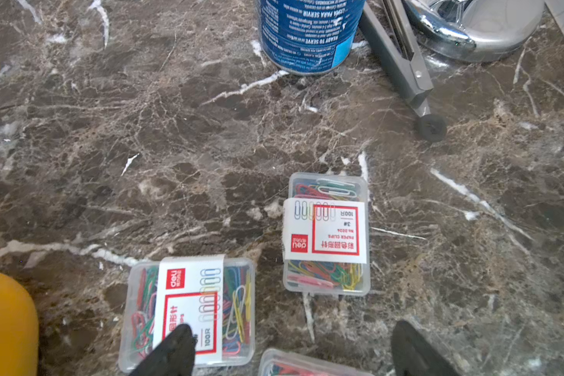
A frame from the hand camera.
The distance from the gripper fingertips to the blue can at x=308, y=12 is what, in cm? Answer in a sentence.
The blue can at x=308, y=12 is located 17.6 centimeters from the end effector's fingertips.
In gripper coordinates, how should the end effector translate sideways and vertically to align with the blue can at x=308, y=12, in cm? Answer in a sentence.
The in-plane displacement from the gripper axis to the blue can at x=308, y=12 amounts to 0.9 centimeters right and 10.9 centimeters up.
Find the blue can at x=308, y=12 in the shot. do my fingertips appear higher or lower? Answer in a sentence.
In the shot, the fingertips appear lower than the blue can at x=308, y=12.
